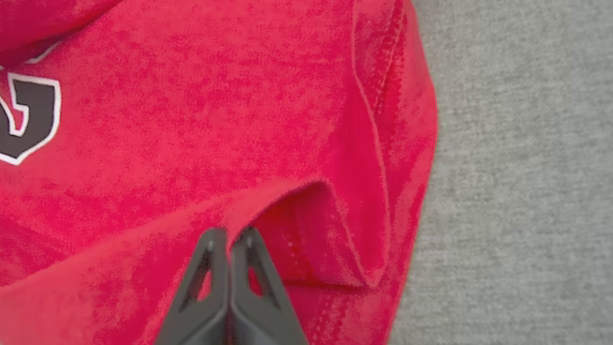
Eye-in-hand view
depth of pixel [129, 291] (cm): 11.9
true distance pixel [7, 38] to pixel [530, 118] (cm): 18.2
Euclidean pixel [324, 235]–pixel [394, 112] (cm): 4.7
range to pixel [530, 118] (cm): 14.5
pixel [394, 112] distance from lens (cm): 14.8
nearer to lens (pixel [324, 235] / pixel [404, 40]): pixel [324, 235]
